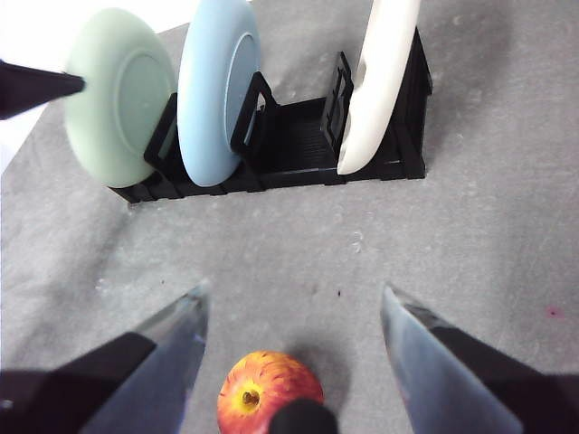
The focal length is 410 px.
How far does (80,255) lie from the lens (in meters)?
0.56

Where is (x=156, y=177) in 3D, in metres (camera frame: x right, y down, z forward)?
(-0.183, -0.050, 0.533)

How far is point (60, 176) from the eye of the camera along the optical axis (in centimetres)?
70.4

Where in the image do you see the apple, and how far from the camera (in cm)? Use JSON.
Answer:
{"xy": [270, 391], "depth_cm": 27.1}

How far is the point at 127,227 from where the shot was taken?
1.795 ft

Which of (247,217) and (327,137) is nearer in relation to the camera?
(327,137)

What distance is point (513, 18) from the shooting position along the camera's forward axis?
425 millimetres

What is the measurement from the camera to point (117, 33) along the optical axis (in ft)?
1.38

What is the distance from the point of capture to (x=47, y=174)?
73.0cm

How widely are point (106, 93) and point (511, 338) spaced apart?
42.1 centimetres

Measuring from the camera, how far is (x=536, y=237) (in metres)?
0.31

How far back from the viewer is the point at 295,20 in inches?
24.45

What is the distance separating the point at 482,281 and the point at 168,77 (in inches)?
16.83

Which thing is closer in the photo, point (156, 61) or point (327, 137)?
point (327, 137)

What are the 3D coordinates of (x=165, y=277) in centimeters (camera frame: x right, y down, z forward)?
(-15.0, 7.0, 46.5)

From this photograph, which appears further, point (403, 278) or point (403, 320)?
point (403, 278)

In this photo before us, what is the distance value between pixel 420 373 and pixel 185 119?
29.3 cm

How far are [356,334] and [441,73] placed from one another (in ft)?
0.94
